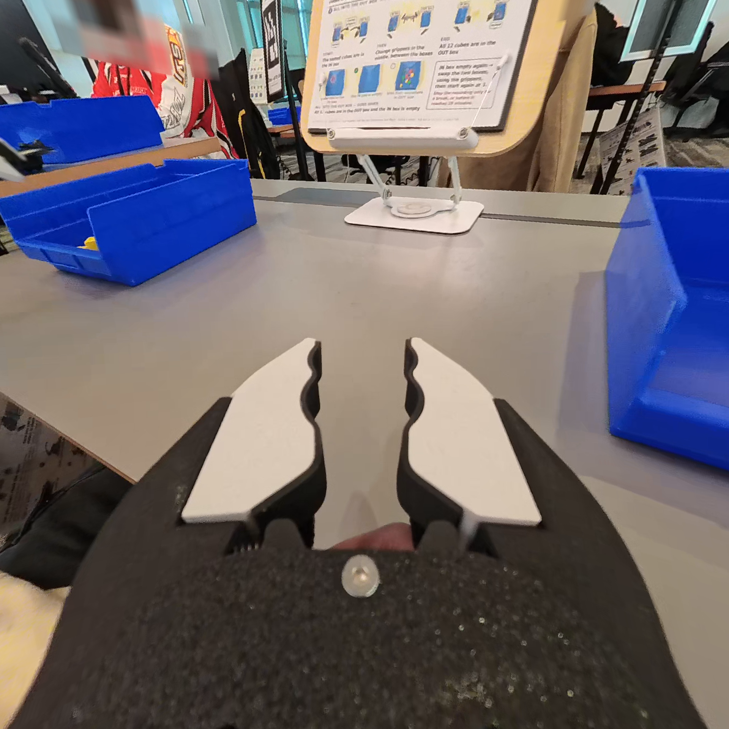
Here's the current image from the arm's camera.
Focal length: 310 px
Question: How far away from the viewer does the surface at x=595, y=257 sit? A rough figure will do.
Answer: 39cm

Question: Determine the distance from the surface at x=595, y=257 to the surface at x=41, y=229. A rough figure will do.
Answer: 79cm

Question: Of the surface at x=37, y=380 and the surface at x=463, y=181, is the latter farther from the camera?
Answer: yes

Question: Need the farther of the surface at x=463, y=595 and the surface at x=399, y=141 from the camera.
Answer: the surface at x=399, y=141

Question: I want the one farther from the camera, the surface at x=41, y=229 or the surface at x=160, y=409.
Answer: the surface at x=41, y=229

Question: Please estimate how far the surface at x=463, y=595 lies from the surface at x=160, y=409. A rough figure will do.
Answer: 27cm

